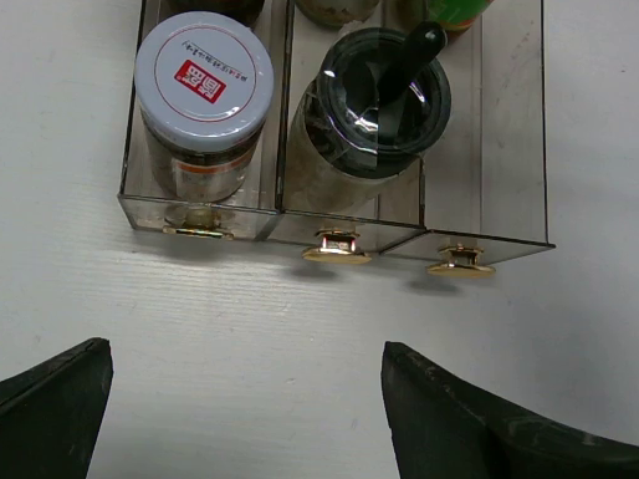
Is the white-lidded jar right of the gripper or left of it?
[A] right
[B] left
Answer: B
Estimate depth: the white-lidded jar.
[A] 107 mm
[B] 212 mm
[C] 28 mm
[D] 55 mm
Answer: B
